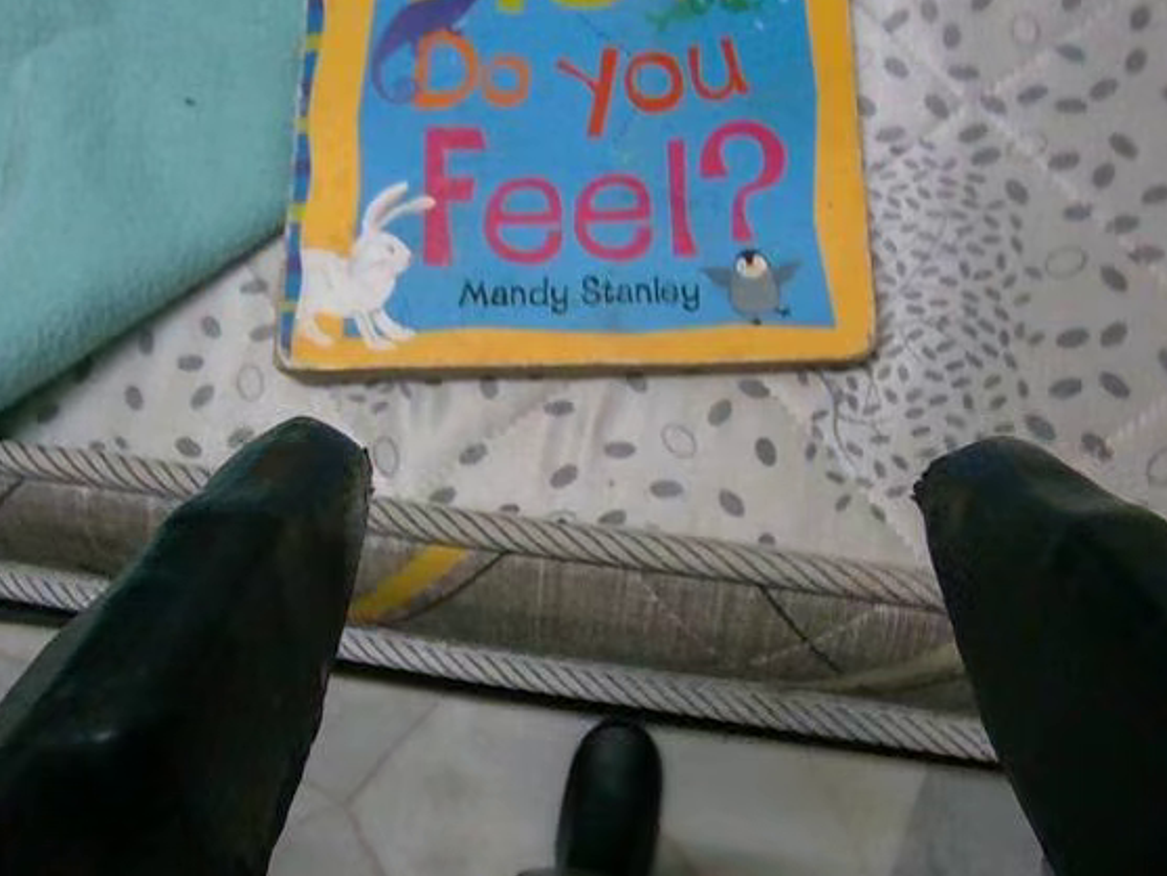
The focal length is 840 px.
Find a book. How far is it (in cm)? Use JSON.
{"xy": [579, 151], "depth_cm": 27.0}
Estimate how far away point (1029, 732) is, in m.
0.08
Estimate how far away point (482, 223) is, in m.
0.27
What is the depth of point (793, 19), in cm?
27.4
